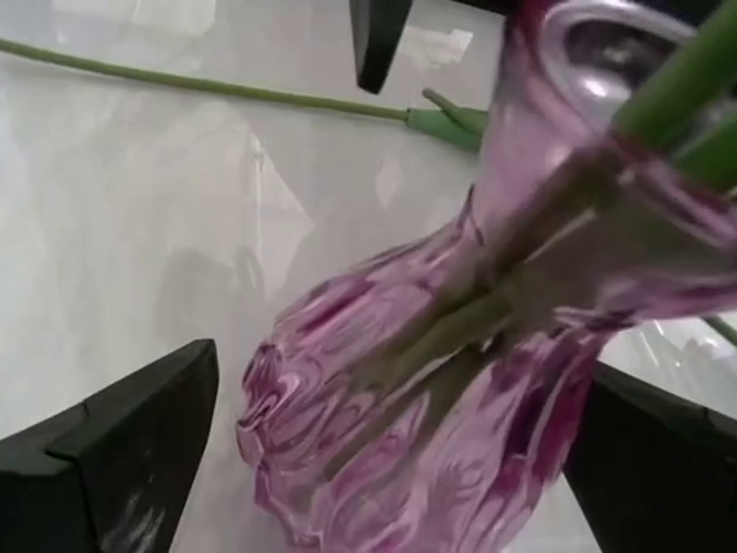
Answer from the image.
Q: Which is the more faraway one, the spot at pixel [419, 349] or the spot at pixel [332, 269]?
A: The more distant is the spot at pixel [332, 269].
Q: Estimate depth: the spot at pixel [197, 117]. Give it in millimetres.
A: 195 mm.
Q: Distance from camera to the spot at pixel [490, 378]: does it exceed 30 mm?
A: yes
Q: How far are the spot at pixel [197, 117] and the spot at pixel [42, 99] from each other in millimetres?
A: Around 56 mm, point to point.
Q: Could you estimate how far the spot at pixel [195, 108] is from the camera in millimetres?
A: Depth: 197 mm.
